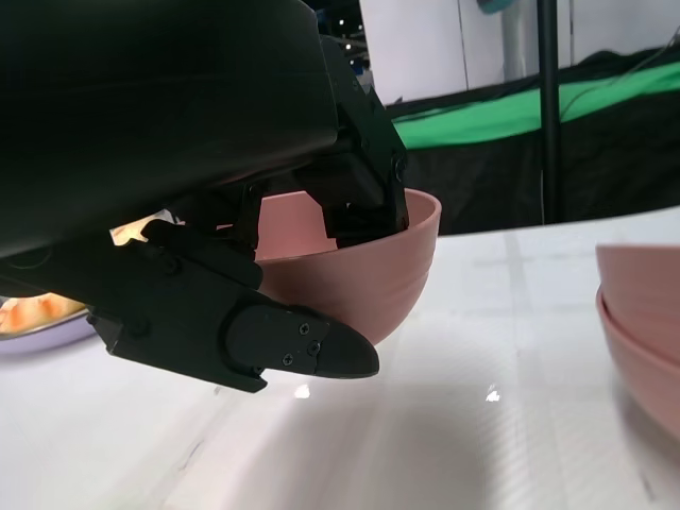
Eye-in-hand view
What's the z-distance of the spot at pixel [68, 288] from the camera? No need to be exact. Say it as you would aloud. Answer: Eight centimetres.
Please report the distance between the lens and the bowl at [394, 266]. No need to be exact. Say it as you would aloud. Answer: Thirteen centimetres.
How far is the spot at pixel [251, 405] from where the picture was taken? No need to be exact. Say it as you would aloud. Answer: Twenty-six centimetres.
